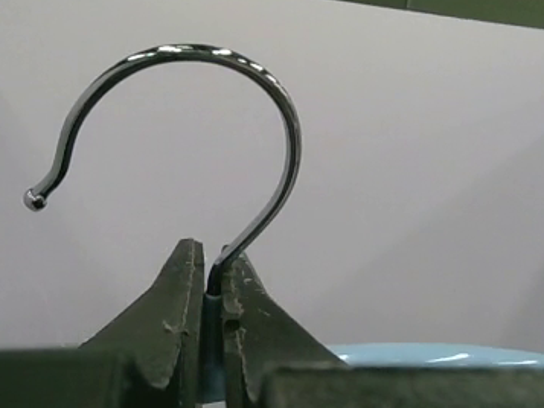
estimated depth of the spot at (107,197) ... 33 inches
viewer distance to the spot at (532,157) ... 41 inches
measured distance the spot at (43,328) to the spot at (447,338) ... 26 inches
